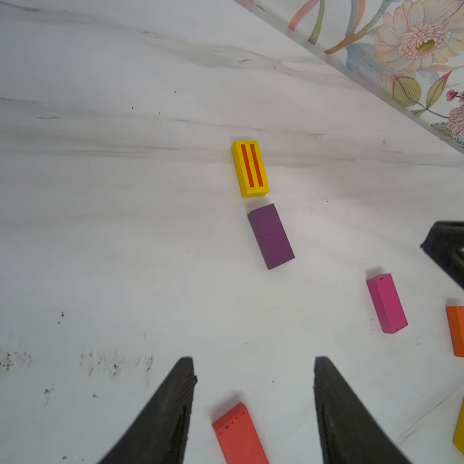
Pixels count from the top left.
wrist image vertical delta from the gripper axis to the red rectangle = 0.150 metres down
the red rectangle left-right relation to gripper = Left
the red rectangle offset from the jaw tips along pointing direction = 0.054 metres
